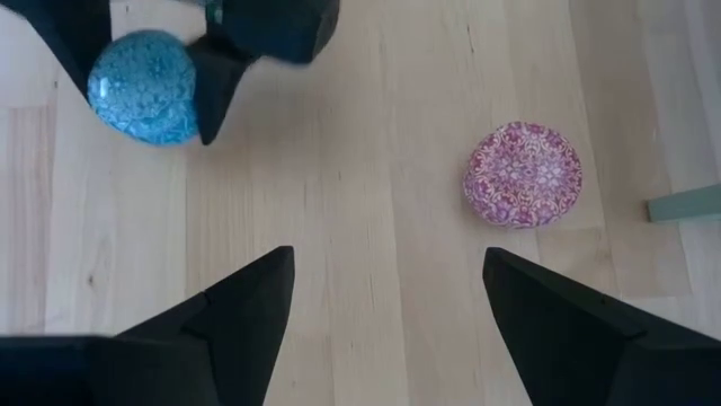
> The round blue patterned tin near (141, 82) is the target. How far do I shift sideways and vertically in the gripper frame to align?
4.9 in to the left, 1.8 in up
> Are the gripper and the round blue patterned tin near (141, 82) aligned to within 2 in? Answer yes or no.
No
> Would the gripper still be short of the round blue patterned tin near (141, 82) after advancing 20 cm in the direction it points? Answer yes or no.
No
